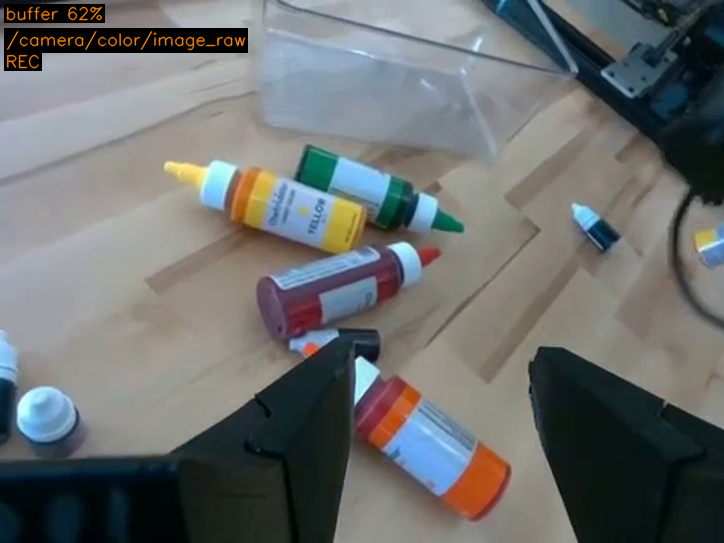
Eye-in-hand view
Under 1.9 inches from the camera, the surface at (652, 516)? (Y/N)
N
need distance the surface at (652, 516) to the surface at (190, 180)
Roughly 12.1 inches.
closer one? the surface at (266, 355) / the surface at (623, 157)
The surface at (266, 355), I think.
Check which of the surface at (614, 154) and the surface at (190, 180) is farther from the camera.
the surface at (614, 154)
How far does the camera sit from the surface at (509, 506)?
11.2 inches, roughly.
